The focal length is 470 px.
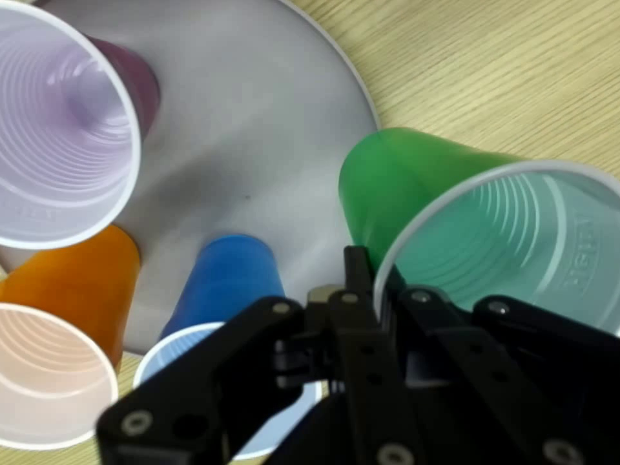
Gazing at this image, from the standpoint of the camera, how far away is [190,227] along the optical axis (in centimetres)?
32.0

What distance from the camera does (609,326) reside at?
161 millimetres

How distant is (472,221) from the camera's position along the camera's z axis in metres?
0.221

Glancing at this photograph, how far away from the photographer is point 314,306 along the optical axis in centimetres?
13.3

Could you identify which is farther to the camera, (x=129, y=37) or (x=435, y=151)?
(x=129, y=37)

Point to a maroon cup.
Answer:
(134, 74)

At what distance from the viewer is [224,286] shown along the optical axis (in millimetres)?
247

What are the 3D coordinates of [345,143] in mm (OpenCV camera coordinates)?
(22, -57, 306)

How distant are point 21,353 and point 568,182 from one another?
0.283 m

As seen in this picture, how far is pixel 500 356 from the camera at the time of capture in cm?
9.8

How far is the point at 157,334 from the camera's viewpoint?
354 mm

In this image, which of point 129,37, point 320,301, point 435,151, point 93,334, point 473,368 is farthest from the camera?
point 129,37

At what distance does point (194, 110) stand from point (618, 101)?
0.272 meters

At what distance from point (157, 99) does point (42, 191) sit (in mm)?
93

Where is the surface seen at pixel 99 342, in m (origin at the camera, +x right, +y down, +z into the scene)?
(-0.102, 0.053, 0.222)

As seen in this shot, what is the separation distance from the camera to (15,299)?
0.207 meters

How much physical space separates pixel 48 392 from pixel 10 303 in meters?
0.076

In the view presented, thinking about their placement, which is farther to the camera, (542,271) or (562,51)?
(562,51)
